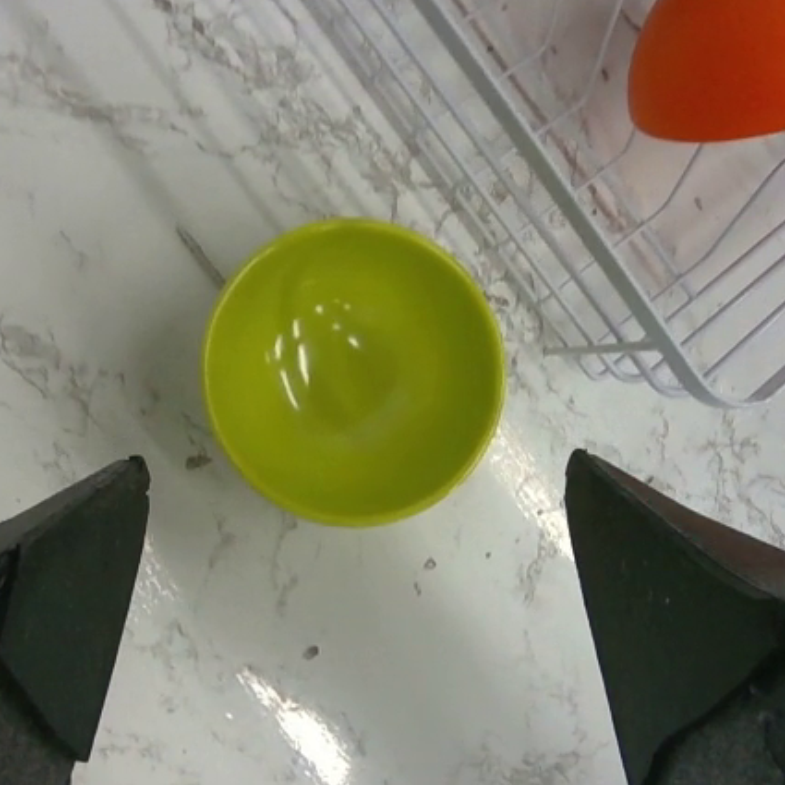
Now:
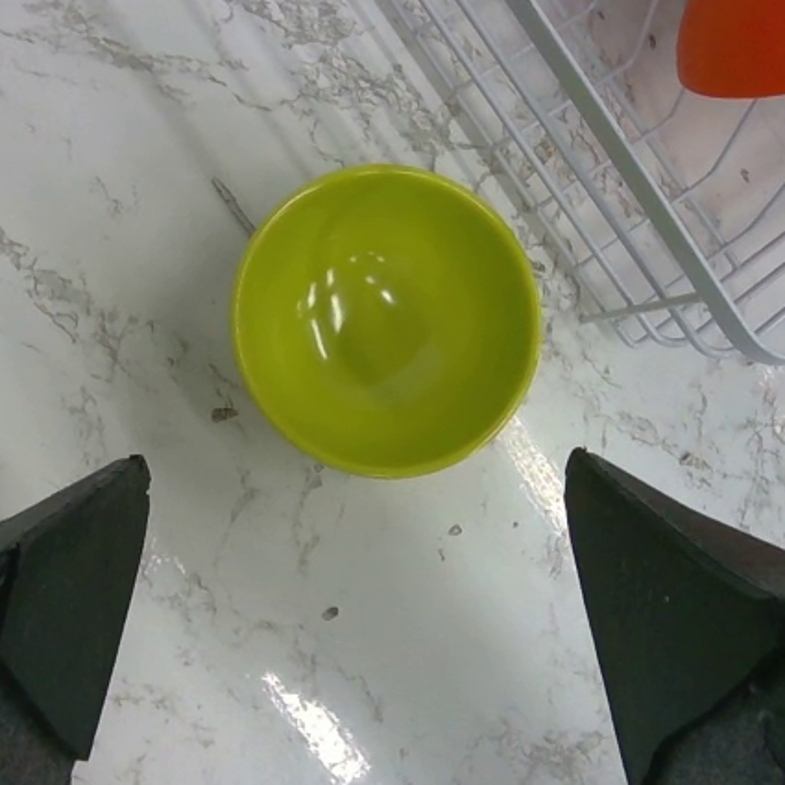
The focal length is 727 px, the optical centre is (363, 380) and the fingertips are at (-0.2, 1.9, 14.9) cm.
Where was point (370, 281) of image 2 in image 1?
[337, 328]
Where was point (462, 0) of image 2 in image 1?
[410, 48]
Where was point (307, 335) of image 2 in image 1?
[277, 383]
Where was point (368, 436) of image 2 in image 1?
[341, 481]
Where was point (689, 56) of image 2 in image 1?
[640, 97]
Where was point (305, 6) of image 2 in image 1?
[263, 51]
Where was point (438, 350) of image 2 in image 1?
[406, 393]
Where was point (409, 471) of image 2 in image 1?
[381, 518]
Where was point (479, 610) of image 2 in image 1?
[456, 641]
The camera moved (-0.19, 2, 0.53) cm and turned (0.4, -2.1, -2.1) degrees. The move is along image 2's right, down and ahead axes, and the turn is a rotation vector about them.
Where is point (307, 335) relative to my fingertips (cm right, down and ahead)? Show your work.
In image 1: (277, 383)
Lens distortion: small
Corrected for the turn = (277, 383) rotated by (-0.4, 2.1, 2.1) degrees = (304, 385)
Disparity in y = 385 − 335 = 50 px
Pixels from centre = 385 − 380 = 5 px
Depth = (focal length × move down − pixels from centre × move ahead) ÷ disparity = (727 × 2 − 5 × 0.53) ÷ 50 = (1454 − 2.65) ÷ 50 = 1451.35 ÷ 50 = 29.0 cm
Right of the camera = (x − centre x) × depth ÷ focal length = (307 − 363) × 29.0 ÷ 727 = -2.2 cm
Down from the camera = (y − centre y) × depth ÷ focal length = (335 − 380) × 29.0 ÷ 727 = -1.8 cm
From the fingertips = (right, down, depth) − fingertips = (-2.2, -1.8, 29.0) − (-0.2, 1.9, 14.9) = (-2.0, -3.7, 14.1) cm
Would closing now pinch that exact spot? no
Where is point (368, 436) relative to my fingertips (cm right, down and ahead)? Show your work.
In image 1: (341, 481)
Lens distortion: small
Corrected for the turn = (341, 481) rotated by (-0.4, 2.1, 2.1) degrees = (364, 486)
Disparity in y = 486 − 436 = 50 px
Pixels from centre = 486 − 380 = 106 px
Depth = (focal length × move down − pixels from centre × move ahead) ÷ disparity = (727 × 2 − 106 × 0.53) ÷ 50 = (1454 − 56.18) ÷ 50 = 1397.82 ÷ 50 = 28.0 cm
Right of the camera = (x − centre x) × depth ÷ focal length = (368 − 363) × 28.0 ÷ 727 = 0.2 cm
Down from the camera = (y − centre y) × depth ÷ focal length = (436 − 380) × 28.0 ÷ 727 = 2.2 cm
From the fingertips = (right, down, depth) − fingertips = (0.2, 2.2, 28.0) − (-0.2, 1.9, 14.9) = (0.4, 0.3, 13.1) cm
Would closing now pinch that exact spot? no
